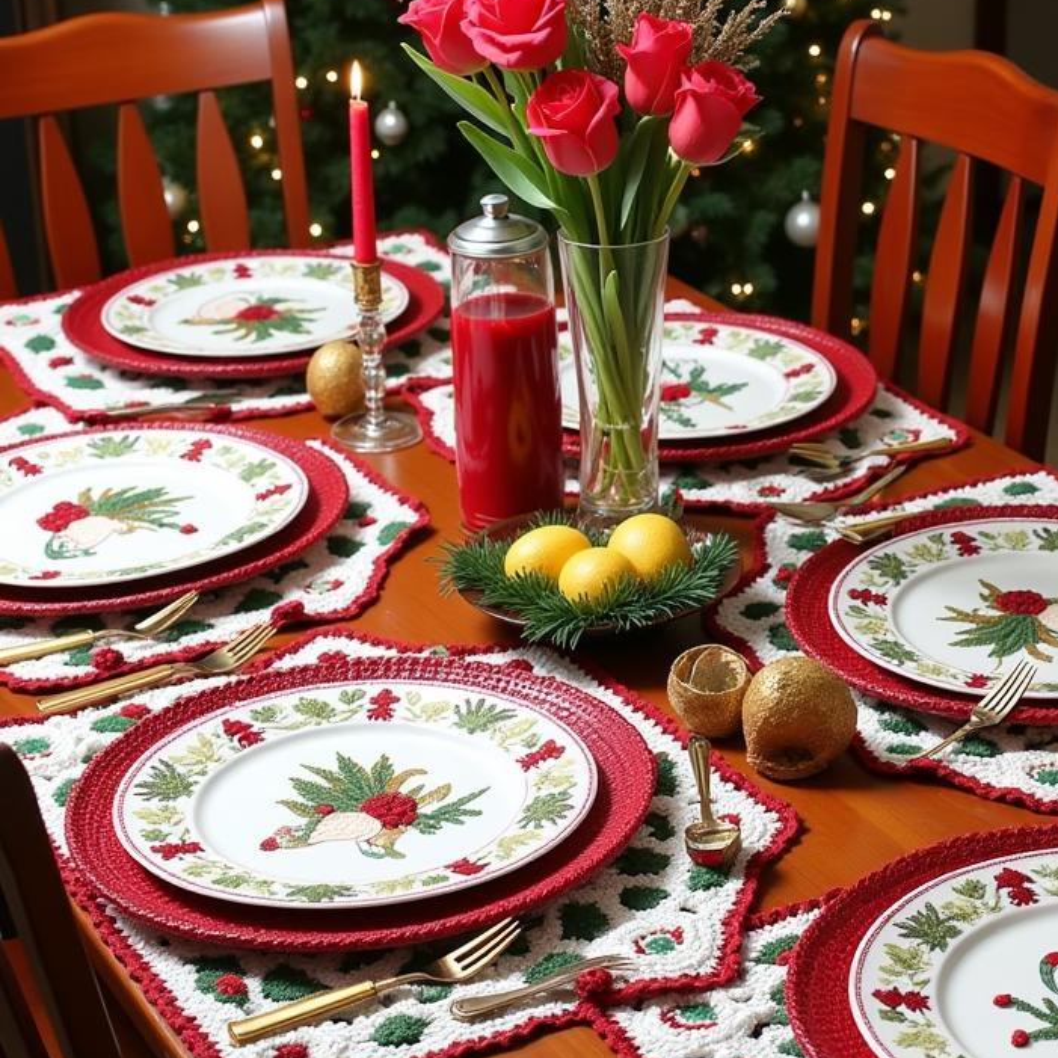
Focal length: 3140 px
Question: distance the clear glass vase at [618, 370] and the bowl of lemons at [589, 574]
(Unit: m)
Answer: Approximately 0.2 metres.

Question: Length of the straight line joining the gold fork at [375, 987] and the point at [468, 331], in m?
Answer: Approximately 0.6 metres.

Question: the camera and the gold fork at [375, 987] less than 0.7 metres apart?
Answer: No.

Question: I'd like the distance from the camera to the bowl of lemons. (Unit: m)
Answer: Approximately 2.0 metres.

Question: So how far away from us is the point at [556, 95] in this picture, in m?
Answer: Approximately 2.0 metres.

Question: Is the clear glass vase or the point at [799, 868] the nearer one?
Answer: The point at [799, 868].

